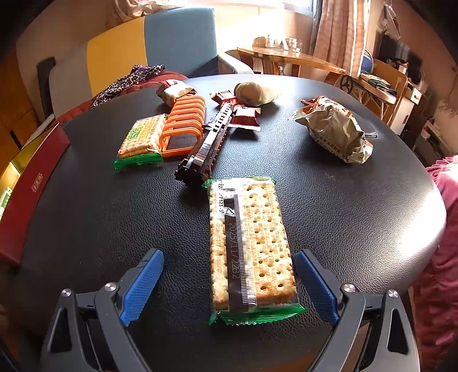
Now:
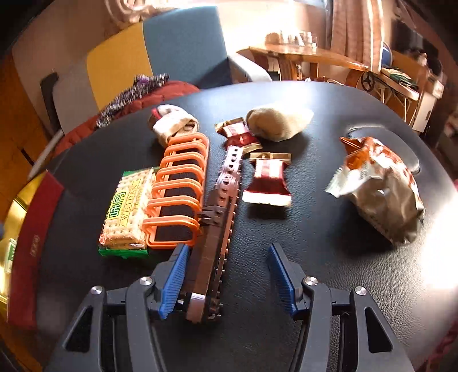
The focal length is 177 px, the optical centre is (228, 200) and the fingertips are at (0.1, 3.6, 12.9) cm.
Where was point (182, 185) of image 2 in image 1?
[189, 118]
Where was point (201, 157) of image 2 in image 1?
[202, 107]
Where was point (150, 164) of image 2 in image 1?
[161, 113]
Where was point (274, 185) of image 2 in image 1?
[252, 120]
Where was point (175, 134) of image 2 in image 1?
[181, 97]
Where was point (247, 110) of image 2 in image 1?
[235, 85]
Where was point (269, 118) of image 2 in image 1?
[250, 88]
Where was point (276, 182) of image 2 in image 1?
[252, 119]
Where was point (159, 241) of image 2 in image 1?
[169, 149]
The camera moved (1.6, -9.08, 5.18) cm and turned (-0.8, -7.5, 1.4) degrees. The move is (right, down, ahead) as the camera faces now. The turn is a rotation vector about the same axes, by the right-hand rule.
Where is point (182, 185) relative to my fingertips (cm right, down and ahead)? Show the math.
In image 1: (189, 118)
Lens distortion: too large to triangulate
Depth by eye ≈ 14.7 cm
Right of the camera = (x − centre x) × depth / focal length = (182 − 228) × 14.7 / 177 = -3.8 cm
Down from the camera = (y − centre y) × depth / focal length = (185 − 200) × 14.7 / 177 = -1.2 cm
Offset = (right, down, depth) − fingertips = (-3.8, -1.2, 14.7) − (0.1, 3.6, 12.9) = (-3.9, -4.8, 1.8) cm
Between the fingers? no
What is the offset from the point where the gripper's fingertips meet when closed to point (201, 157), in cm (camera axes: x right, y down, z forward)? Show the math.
In image 1: (202, 107)
Lens distortion: too large to triangulate
Depth by eye ≈ 17.1 cm
Right of the camera = (x − centre x) × depth / focal length = (201 − 228) × 17.1 / 177 = -2.6 cm
Down from the camera = (y − centre y) × depth / focal length = (157 − 200) × 17.1 / 177 = -4.2 cm
Offset = (right, down, depth) − fingertips = (-2.6, -4.2, 17.1) − (0.1, 3.6, 12.9) = (-2.7, -7.8, 4.2) cm
Between the fingers? no
